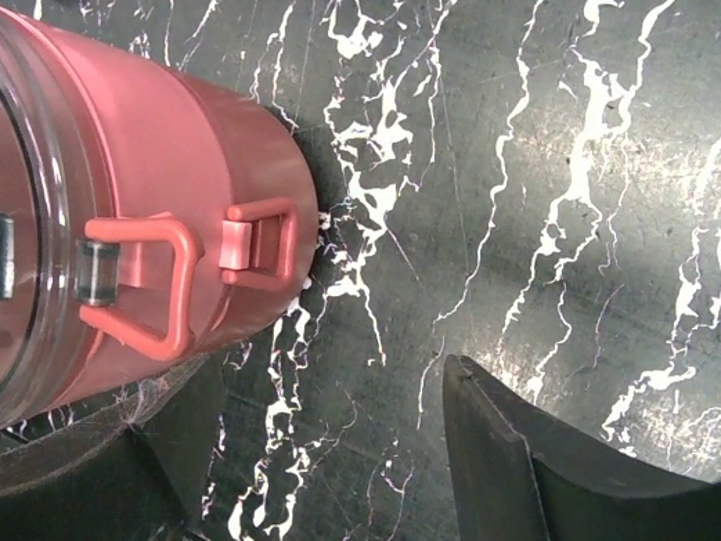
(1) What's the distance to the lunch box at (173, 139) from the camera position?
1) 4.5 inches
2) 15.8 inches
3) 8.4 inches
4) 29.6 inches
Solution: 3)
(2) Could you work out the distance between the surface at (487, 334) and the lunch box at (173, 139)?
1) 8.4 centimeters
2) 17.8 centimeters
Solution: 2)
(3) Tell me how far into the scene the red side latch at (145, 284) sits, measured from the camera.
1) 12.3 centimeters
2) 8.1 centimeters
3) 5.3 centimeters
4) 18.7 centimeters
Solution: 4)
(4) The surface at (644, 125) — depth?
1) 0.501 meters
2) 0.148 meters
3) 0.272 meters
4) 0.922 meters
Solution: 3)
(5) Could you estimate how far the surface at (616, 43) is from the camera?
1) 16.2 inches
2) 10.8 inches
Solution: 2)
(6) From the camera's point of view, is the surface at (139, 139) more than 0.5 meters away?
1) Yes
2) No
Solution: 2)
